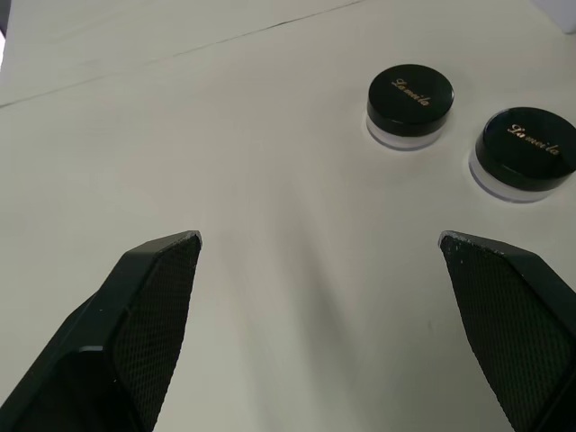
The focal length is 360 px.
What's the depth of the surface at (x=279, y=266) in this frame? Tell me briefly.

The range from the camera to the surface at (x=279, y=266) is 19.8 centimeters.

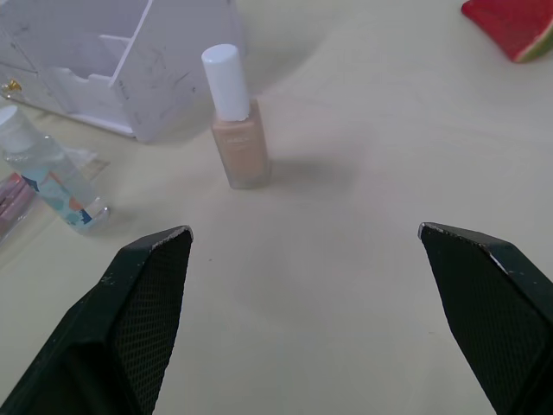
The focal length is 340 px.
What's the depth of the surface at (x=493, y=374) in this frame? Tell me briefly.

The range from the camera to the surface at (x=493, y=374) is 6.8 centimeters.

